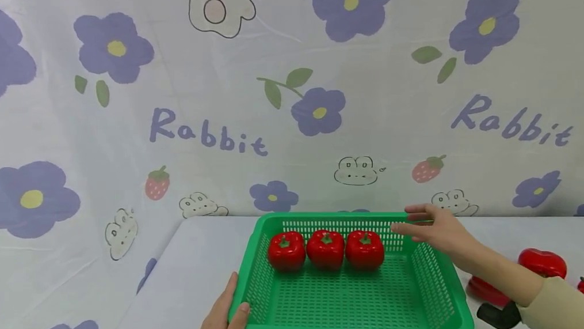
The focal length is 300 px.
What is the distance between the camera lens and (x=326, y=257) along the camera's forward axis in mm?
554

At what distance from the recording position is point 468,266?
0.388 m

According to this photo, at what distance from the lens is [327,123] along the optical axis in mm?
591

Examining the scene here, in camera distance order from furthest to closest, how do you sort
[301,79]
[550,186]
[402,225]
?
[550,186] → [301,79] → [402,225]

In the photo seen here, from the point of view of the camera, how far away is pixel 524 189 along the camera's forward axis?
2.174 feet

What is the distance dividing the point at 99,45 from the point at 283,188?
1.473ft

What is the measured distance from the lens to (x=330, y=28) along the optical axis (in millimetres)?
492

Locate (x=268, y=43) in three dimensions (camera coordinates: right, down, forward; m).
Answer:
(-0.039, -0.228, 0.524)

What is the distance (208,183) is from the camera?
0.753 m

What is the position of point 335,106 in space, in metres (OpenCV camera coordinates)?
(0.083, -0.121, 0.571)

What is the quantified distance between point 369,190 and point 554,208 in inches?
19.27

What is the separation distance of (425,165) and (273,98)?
1.171ft

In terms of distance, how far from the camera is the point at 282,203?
74.3 centimetres

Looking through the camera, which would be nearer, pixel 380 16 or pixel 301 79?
pixel 380 16

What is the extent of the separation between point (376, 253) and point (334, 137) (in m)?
0.262

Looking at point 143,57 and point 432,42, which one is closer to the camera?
point 432,42

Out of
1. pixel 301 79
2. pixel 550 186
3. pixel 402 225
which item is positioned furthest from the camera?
pixel 550 186

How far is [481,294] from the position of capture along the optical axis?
19.71 inches

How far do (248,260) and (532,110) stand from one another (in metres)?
0.618

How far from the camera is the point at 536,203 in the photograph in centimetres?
69.1

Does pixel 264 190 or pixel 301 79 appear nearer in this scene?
pixel 301 79

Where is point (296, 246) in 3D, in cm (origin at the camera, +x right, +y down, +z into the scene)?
(1.0, 17.3, 56.6)

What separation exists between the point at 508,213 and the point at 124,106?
907 mm
